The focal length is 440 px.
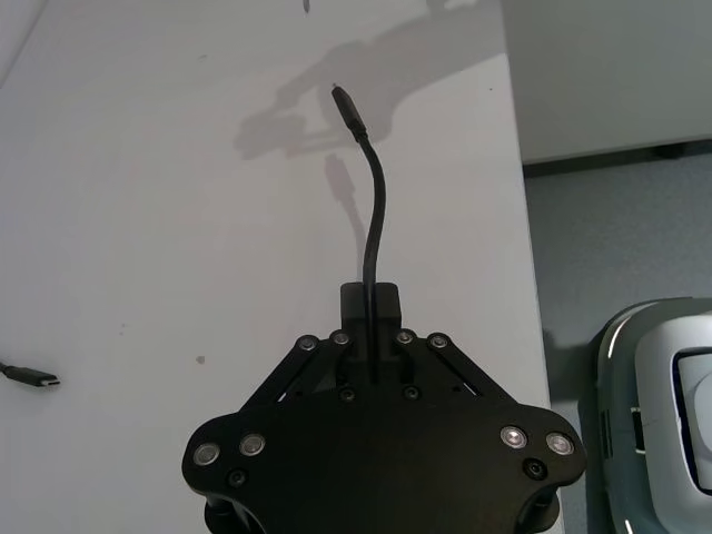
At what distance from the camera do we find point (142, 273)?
0.889 feet

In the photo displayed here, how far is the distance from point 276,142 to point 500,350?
216 millimetres

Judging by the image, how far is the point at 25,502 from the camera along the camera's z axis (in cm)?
19.9

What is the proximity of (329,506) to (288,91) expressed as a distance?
0.33 m

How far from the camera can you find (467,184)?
0.27 m

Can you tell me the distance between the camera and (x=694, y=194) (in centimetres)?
104.1

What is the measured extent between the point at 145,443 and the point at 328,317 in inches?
4.17

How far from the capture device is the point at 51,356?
245 millimetres

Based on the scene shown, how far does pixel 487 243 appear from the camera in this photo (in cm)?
24.7

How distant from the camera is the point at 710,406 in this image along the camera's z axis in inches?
25.26

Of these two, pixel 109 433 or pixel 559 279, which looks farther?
pixel 559 279

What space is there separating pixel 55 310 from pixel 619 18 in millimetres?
867

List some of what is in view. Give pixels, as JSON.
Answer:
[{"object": "cable", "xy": [375, 213]}]

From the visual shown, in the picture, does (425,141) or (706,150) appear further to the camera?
(706,150)

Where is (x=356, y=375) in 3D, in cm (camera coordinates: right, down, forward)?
(0.1, 3.6, 14.7)

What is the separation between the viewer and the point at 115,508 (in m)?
0.19

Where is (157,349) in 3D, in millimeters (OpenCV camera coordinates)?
(-107, 44, 235)

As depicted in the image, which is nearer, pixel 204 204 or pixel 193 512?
pixel 193 512
